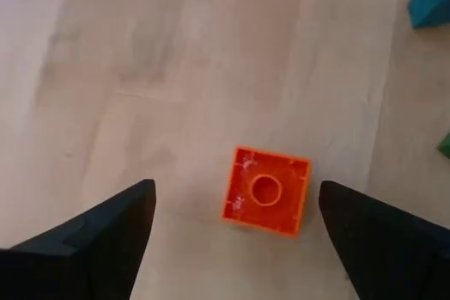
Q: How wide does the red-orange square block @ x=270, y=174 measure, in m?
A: 0.031 metres
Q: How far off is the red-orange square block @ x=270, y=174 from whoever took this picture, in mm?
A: 117 millimetres
